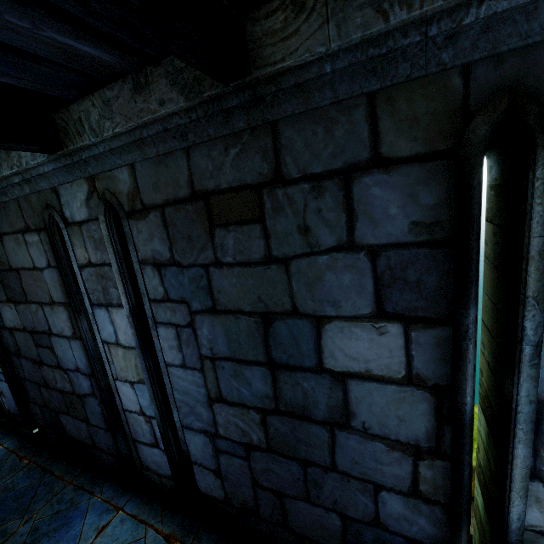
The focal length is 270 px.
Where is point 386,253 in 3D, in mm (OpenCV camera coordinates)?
(676, -108, 1609)

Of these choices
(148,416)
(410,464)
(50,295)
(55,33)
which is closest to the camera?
(55,33)

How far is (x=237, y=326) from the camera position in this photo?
2246 millimetres

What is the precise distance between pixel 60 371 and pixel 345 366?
403cm

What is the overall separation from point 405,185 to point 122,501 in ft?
15.7

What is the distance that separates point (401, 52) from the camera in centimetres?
129

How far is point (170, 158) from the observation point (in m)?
2.07

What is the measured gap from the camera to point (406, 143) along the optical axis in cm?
142

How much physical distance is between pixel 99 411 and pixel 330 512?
10.2ft

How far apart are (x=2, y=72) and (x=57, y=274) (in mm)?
2180

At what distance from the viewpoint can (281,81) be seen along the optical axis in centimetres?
151

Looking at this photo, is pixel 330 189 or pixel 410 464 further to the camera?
pixel 410 464

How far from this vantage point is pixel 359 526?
2266 mm

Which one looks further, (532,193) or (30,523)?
(30,523)

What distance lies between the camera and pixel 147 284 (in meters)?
2.56

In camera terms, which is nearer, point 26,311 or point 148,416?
point 148,416

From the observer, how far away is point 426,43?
1.25m

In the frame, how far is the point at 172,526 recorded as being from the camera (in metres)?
3.14

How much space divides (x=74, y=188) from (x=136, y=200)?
2.68 ft

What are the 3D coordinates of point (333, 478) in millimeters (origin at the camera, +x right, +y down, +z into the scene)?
(509, 1711, 2248)

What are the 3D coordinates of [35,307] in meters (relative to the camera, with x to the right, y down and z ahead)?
(-3.15, 0.47, 3.62)

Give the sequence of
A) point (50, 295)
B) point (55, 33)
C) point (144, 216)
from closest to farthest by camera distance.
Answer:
point (55, 33), point (144, 216), point (50, 295)

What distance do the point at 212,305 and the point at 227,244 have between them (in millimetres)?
571
